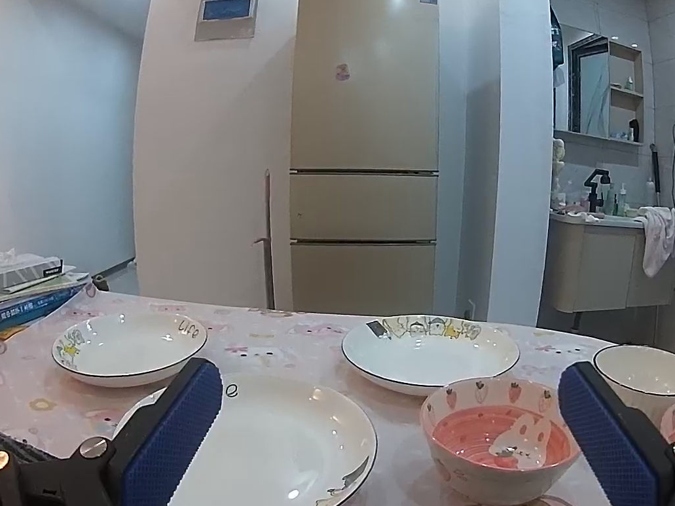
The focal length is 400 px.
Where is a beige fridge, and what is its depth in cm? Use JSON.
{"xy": [364, 103], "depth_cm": 132.9}
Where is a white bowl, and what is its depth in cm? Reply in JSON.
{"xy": [114, 351], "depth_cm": 41.6}
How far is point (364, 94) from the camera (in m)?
1.324
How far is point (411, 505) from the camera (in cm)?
23.6
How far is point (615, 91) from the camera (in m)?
1.883
